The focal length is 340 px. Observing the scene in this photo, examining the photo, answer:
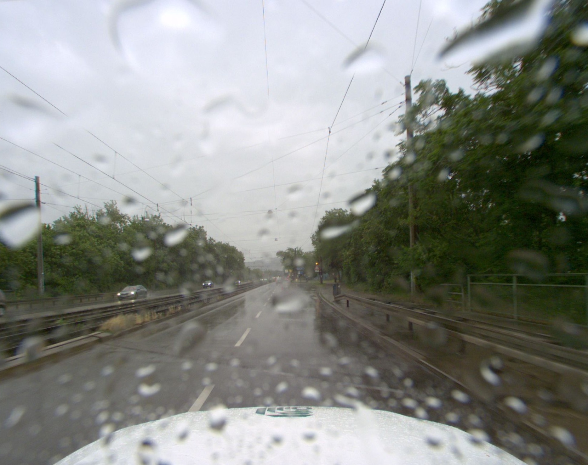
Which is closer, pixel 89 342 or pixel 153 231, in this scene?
pixel 89 342

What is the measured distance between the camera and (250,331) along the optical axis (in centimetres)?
995

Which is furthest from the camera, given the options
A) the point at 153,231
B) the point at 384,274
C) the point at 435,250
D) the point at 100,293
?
the point at 153,231

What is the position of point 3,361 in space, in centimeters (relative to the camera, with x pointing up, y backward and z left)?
(-225, -565, 516)

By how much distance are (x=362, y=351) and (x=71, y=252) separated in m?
41.6

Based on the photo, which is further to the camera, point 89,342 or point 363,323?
point 363,323

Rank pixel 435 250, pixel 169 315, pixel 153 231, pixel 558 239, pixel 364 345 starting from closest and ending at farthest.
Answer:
pixel 364 345 → pixel 558 239 → pixel 169 315 → pixel 435 250 → pixel 153 231

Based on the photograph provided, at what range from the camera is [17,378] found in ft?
17.4

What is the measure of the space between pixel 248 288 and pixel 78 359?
137 feet

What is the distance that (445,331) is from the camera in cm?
626

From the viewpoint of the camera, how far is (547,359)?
382 centimetres

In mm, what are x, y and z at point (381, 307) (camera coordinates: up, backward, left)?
(-2330, -10632, -2731)

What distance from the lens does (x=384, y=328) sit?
925 centimetres

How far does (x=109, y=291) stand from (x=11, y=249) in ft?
48.0

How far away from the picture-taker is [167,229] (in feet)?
260

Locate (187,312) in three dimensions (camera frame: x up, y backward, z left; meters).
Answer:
(-3.74, -15.68, 5.05)

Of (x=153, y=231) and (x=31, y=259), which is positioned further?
(x=153, y=231)

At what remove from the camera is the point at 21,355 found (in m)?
6.19

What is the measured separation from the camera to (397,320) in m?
10.7

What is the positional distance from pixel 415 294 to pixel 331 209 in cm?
4884

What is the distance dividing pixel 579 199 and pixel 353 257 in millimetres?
25764

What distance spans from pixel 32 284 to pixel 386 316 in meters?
37.0

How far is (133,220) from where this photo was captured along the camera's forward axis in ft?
257
